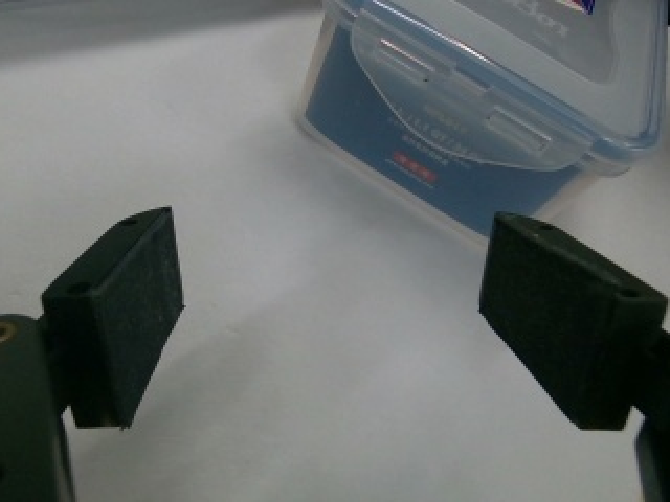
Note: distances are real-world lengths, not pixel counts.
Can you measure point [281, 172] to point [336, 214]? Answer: 28 mm
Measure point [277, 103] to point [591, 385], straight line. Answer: 172 mm
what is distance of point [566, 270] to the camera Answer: 85 mm
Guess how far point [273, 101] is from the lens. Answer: 208 mm
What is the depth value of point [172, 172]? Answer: 167 mm
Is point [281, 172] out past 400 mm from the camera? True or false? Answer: false
